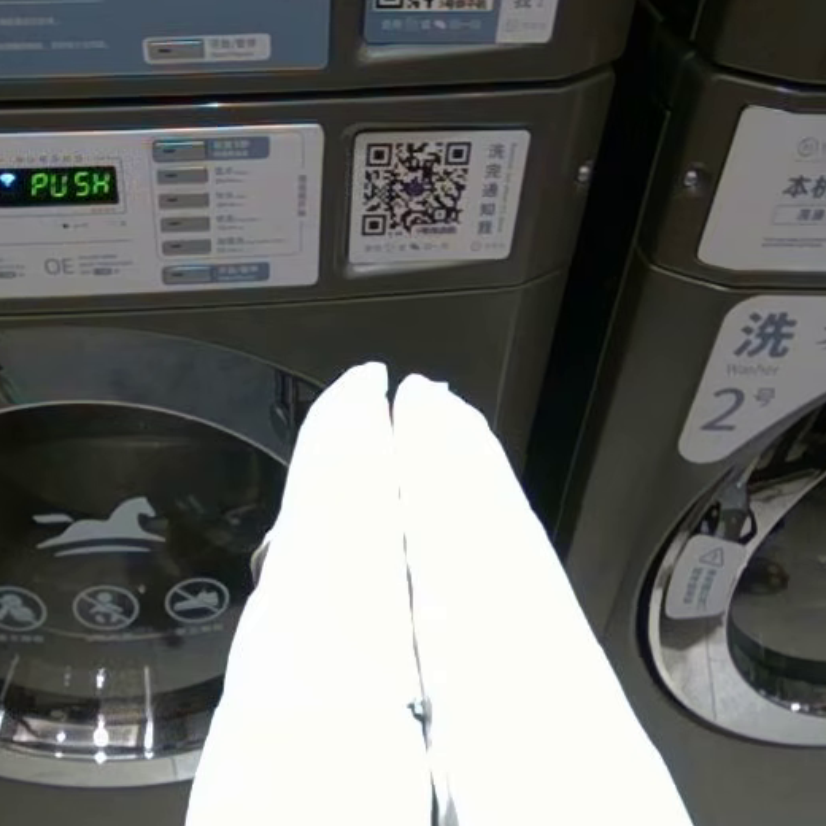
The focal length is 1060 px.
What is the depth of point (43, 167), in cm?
56.6
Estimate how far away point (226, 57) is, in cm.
53.4
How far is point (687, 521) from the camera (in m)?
0.833
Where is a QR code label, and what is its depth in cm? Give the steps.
Position in the image: (439, 178)
Edge pixels: (356, 199), (518, 194)
Apparent size = sqrt((518 - 356)^2 + (199 - 194)^2) = 162 px
Actual size: about 9.6 cm
Depth = focal length * actual size / apparent size = 1060 * 9.6 / 162 = 62.8 cm
